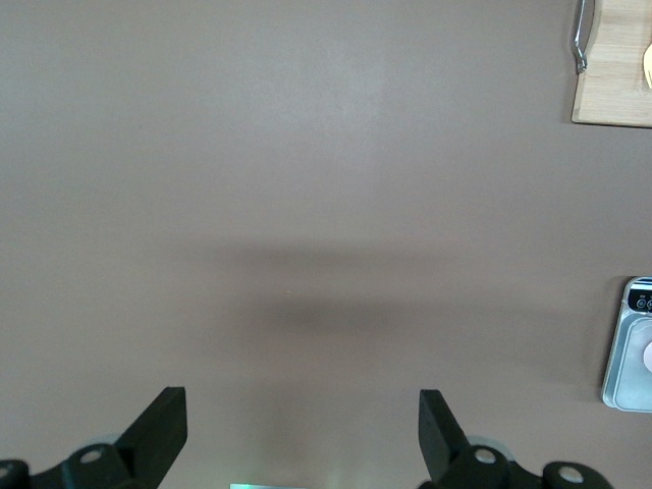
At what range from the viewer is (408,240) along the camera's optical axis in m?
0.555

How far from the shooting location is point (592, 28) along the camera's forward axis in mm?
492

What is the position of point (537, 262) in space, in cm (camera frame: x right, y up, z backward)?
(29.6, -1.9, -55.9)

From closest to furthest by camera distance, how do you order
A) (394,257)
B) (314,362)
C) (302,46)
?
(302,46), (394,257), (314,362)

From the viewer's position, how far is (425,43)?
50.0 cm

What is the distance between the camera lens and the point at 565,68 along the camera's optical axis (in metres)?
0.505

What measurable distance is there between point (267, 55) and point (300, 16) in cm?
6.2

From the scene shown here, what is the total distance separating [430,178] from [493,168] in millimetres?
86

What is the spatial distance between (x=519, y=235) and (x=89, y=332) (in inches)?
25.43

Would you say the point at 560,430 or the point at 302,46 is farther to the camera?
the point at 560,430

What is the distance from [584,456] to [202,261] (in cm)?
67.0

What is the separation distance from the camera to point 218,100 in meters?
0.518

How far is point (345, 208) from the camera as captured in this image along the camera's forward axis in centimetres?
54.6

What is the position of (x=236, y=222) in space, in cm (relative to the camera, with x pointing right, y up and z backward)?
(-12.9, 3.7, -55.2)

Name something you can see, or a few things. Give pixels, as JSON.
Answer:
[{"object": "scale", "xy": [638, 346]}]

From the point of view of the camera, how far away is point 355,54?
0.504 metres

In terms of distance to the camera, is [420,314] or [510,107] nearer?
[510,107]

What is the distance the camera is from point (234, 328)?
58.6 cm
